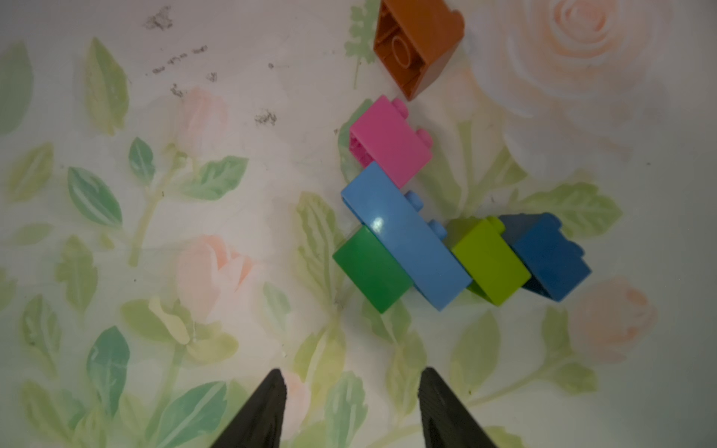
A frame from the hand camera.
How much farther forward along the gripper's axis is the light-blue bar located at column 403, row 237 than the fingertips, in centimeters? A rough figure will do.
about 4 centimeters
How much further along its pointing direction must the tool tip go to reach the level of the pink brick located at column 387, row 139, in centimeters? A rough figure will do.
about 5 centimeters
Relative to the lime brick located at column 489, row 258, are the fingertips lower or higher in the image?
lower
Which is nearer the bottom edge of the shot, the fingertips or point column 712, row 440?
point column 712, row 440
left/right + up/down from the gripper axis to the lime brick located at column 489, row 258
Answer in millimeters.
61 millimeters right / 28 millimeters up
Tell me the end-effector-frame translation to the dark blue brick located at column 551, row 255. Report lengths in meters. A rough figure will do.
0.09 meters right / 0.03 meters up / 0.03 meters forward
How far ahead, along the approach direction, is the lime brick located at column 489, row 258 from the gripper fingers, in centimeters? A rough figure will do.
about 3 centimeters
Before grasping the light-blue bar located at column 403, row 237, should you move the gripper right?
yes
